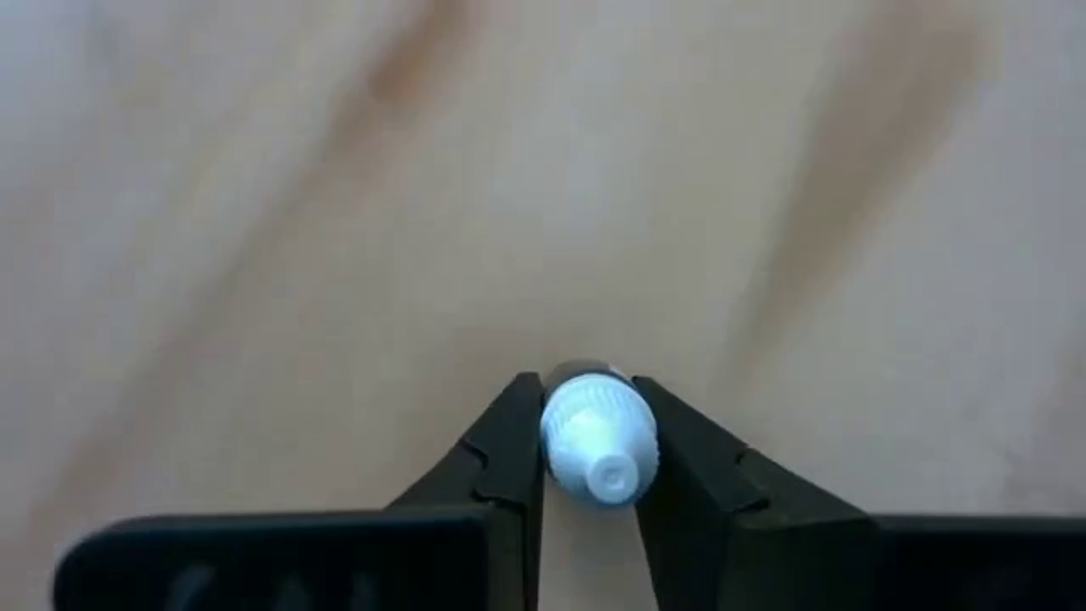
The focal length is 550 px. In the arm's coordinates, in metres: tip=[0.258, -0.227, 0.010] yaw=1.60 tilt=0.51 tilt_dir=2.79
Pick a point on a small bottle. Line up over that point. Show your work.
Small bottle: pixel (598, 425)
Going straight down, the gripper lands at: (590, 404)
Gap right in the image ~ -0.009 m
Gap up in the image ~ -0.002 m
Image right, in the arm's axes = (cos(yaw), sin(yaw)) = (cos(1.60), sin(1.60)) = (-0.029, 1.000)
Image up, in the arm's axes = (-sin(yaw), cos(yaw)) = (-1.000, -0.029)
Move = gap right * image right + gap up * image up = -0.009 * (-0.029, 1.000) + (-0.002) * (-1.000, -0.029) = (0.002, -0.009) m
Target = tip + move = (0.258, -0.227) + (0.002, -0.009) = (0.260, -0.236) m
Distance to move = sqrt(0.002**2 + (-0.009)**2) = 0.009 m
Lined up before moving (within 0.02 m)? 0.009 < 0.02, so yes
